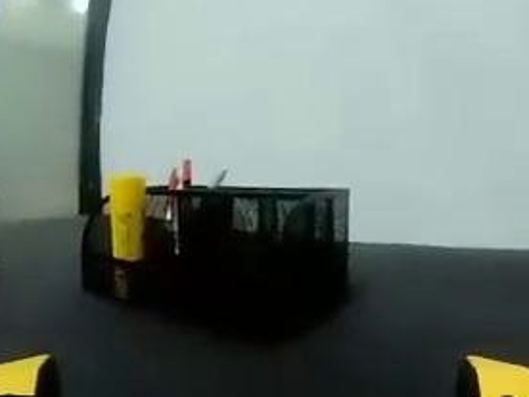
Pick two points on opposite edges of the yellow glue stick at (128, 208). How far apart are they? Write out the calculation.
True size ≈ 7.7 cm
Edges: (128, 175), (128, 261)
Apparent size = 261 − 175 = 86 px
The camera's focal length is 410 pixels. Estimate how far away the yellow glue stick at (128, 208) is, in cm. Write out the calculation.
Distance from the camera = focal length × true size / apparent size = 410 × 7.7 / 86 = 36.7 cm
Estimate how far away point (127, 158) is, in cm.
100.7
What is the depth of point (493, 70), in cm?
51.8
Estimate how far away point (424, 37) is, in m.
0.578
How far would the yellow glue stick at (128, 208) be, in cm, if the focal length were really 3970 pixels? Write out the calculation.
Distance from the camera = focal length × true size / apparent size = 3970 × 7.7 / 86 = 355.5 cm
